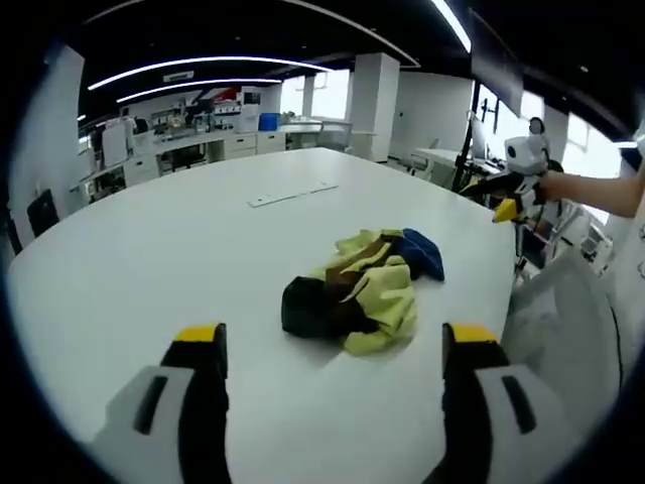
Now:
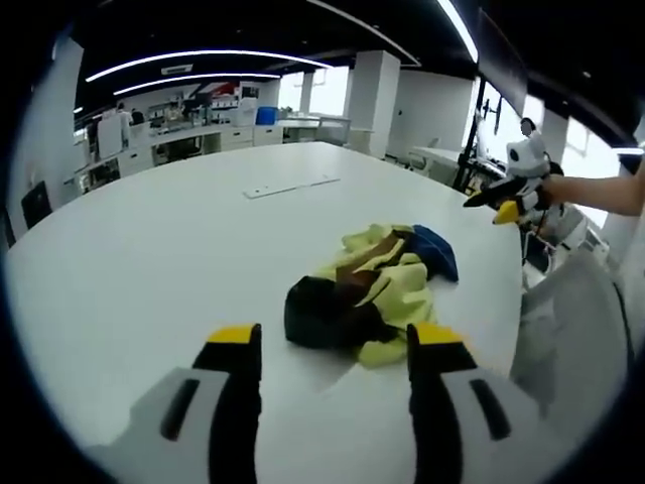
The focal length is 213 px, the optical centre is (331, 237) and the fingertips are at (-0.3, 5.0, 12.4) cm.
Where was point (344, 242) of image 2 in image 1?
[337, 246]
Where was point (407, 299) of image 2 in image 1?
[385, 296]
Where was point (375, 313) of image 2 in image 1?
[358, 308]
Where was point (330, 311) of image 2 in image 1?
[320, 306]
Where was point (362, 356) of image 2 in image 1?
[347, 345]
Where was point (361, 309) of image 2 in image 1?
[345, 304]
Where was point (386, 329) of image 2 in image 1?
[368, 322]
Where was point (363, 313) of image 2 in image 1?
[347, 308]
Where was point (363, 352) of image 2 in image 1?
[348, 341]
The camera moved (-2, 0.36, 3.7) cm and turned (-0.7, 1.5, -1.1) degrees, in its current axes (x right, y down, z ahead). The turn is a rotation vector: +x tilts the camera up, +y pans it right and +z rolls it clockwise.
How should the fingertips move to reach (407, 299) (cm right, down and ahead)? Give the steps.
In image 1: (385, 296)
Lens distortion: too large to triangulate
Depth by eye: about 19.4 cm
Right of the camera: about 7.5 cm
Down from the camera: about 6.2 cm
Offset = (right, down, depth) - fingertips = (7.5, 6.2, 19.4) - (-0.3, 5.0, 12.4) = (7.8, 1.2, 7.0) cm
Between the fingers? no
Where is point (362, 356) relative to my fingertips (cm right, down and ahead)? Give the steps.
In image 1: (347, 345)
Lens distortion: too large to triangulate
Depth by eye: about 18.3 cm
Right of the camera: about 3.0 cm
Down from the camera: about 11.6 cm
Offset = (right, down, depth) - fingertips = (3.0, 11.6, 18.3) - (-0.3, 5.0, 12.4) = (3.3, 6.6, 5.9) cm
Between the fingers? no
